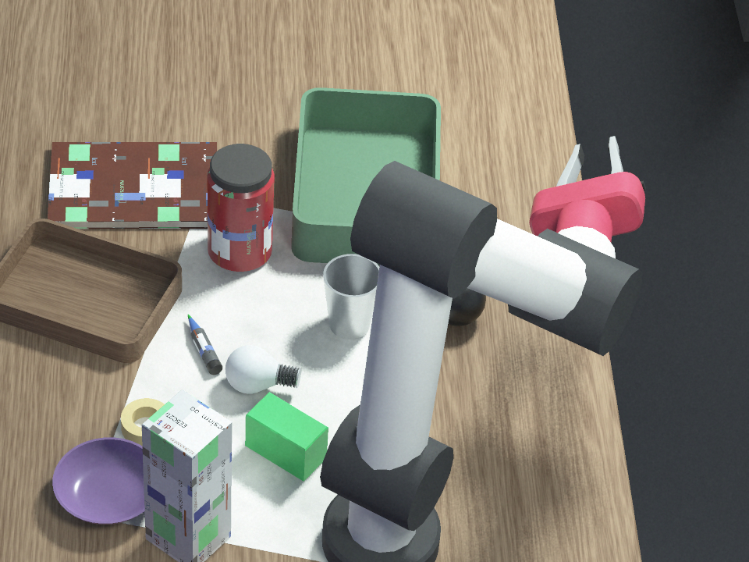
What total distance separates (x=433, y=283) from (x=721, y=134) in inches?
92.22

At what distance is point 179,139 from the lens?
2913mm

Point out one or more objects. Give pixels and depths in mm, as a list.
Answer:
- cup [350, 294]: 2703 mm
- marker [204, 347]: 2645 mm

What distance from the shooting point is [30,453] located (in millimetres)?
2545

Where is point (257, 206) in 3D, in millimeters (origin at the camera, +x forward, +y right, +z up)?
(2674, -140, 89)

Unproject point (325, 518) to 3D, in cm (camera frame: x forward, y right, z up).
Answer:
(246.1, -5.4, -26.1)

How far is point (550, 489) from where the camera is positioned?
2548 mm

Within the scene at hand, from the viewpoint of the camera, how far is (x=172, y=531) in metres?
2.419

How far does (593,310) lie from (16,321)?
74.9 centimetres

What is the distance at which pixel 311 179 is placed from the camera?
112.96 inches

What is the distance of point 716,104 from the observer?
14.543 feet

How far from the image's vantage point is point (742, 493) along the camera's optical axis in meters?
3.764

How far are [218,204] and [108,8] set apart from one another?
53.0cm

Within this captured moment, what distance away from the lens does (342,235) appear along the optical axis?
2737 mm

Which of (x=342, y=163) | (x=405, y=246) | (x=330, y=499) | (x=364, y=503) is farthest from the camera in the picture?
(x=342, y=163)

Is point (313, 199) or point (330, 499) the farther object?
point (313, 199)

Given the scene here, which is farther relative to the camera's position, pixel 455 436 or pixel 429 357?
pixel 455 436

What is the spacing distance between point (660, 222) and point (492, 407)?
1639mm
